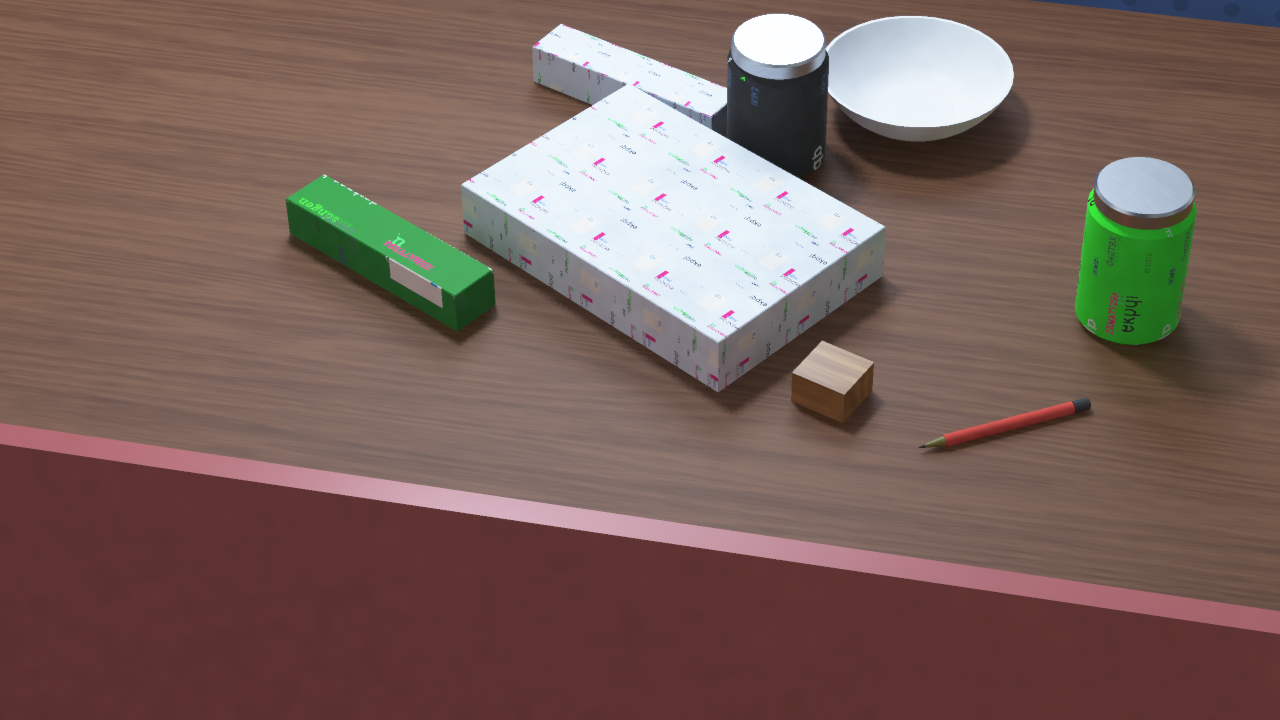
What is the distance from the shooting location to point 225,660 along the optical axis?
76.00 inches

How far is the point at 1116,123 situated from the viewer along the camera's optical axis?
89.87 inches

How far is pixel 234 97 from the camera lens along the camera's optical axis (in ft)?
7.640

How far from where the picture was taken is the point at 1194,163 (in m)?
2.238

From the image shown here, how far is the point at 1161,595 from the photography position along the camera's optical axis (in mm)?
1708

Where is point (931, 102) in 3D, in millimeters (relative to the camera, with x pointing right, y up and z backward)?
(252, 223, -2302)

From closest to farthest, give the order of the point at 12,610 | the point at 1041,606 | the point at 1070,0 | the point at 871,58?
the point at 1041,606, the point at 12,610, the point at 871,58, the point at 1070,0

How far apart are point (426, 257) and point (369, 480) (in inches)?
13.42

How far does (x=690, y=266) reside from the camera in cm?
206.3

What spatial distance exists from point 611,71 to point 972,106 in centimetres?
31.2

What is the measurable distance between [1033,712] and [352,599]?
475 mm

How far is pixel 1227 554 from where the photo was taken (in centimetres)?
189.2

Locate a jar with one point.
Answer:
[779, 91]

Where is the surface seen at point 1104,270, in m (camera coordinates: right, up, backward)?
(0.353, 0.068, -2.022)

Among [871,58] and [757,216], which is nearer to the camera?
[757,216]

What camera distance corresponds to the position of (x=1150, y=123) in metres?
2.282

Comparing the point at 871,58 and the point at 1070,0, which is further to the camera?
the point at 1070,0

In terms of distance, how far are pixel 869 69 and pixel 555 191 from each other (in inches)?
13.67
